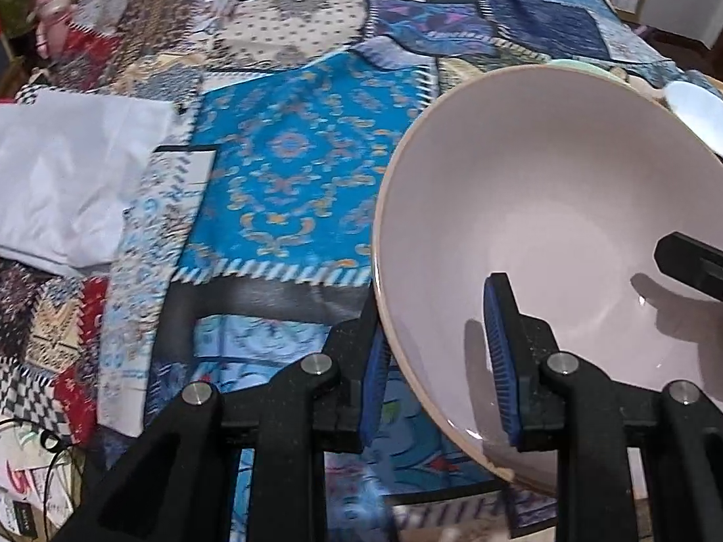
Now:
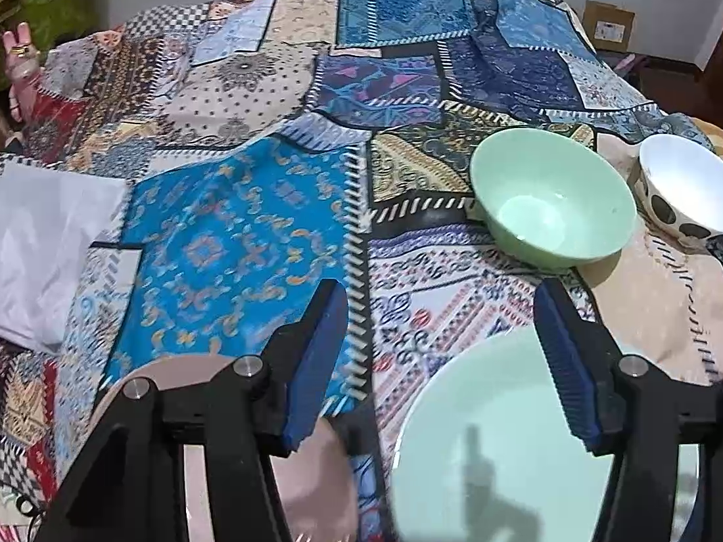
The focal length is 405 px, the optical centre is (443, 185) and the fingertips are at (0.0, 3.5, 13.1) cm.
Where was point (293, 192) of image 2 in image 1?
[371, 100]
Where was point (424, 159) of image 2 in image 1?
[489, 79]
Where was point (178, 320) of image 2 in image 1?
[267, 204]
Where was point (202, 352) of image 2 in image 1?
[294, 232]
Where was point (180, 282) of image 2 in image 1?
[267, 171]
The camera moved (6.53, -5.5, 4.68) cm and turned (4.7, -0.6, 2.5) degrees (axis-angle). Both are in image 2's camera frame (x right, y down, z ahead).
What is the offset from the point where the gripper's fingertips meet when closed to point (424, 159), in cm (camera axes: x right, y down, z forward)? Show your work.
Match in image 1: (489, 79)
Lens distortion: small
Without the rotation = (489, 79) rotated by (-4.7, 0.6, -2.5) degrees = (489, 112)
Disparity in x = 489 - 424 = 65 px
Pixels from centre = 489 - 443 = 46 px
Depth = (focal length × move right - pixels from centre × move ahead) / disparity = (405 × 6.53 - 46 × 4.68) / 65 = (2644.65 - 215.28) / 65 = 2429.37 / 65 = 37.4 cm
Right of the camera = (x - centre x) × depth / focal length = (424 - 443) × 37.4 / 405 = -1.8 cm
Down from the camera = (y - centre y) × depth / focal length = (159 - 185) × 37.4 / 405 = -2.4 cm
Offset = (right, down, depth) - fingertips = (-1.8, -2.4, 37.4) - (0.0, 3.5, 13.1) = (-1.8, -5.9, 24.3) cm
Between the fingers? no
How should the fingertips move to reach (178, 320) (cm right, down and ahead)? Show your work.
Match in image 1: (267, 204)
Lens distortion: too large to triangulate
Depth ≈ 23.7 cm
Right of the camera ≈ -19.3 cm
Down from the camera ≈ 9.8 cm
Offset = (right, down, depth) - fingertips = (-19.3, 9.8, 23.7) - (0.0, 3.5, 13.1) = (-19.3, 6.3, 10.6) cm
Between the fingers? no
